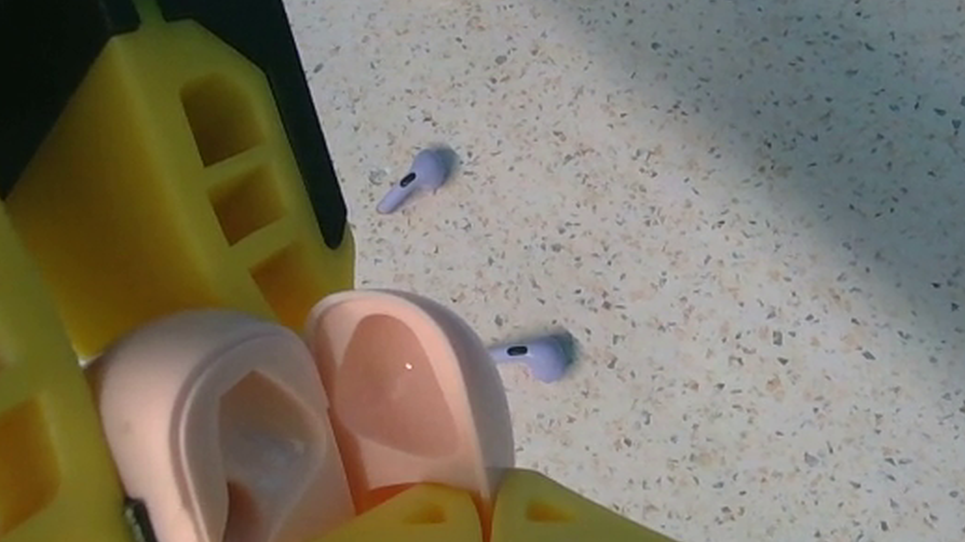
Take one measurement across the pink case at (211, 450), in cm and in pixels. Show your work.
Actual size ~ 2.2 cm
Opposite edges: (126, 490), (325, 397)
Size in pixels = sqrt((325 - 126)**2 + (490 - 397)**2) = 220 px
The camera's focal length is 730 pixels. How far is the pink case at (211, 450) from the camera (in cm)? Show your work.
Distance = focal length * actual size / size in pixels = 730 * 2.2 / 220 = 7.3 cm
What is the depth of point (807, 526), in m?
0.230
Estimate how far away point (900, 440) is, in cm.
23.0
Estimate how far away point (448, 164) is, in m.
0.299
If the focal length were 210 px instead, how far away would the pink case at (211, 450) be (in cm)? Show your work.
Distance = focal length * actual size / size in pixels = 210 * 2.2 / 220 = 2.1 cm
